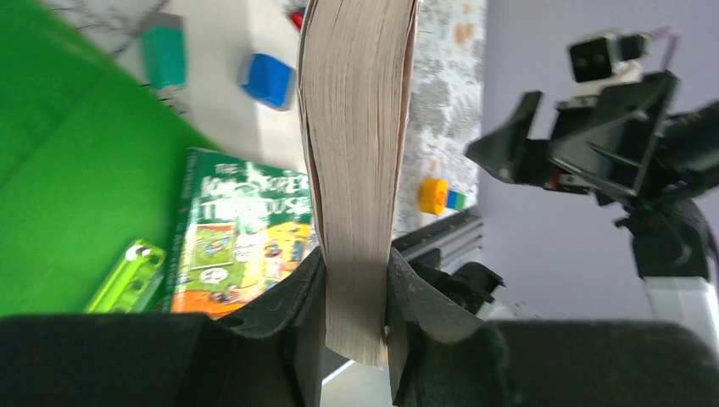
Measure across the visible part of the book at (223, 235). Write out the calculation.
Actual size ≈ 13.0 cm
Opposite edges: (176, 228), (304, 249)
Size in the image = √((304 - 176)² + (249 - 228)²) = 130 px
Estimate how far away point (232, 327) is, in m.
0.070
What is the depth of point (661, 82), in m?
0.281
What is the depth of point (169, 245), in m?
0.316
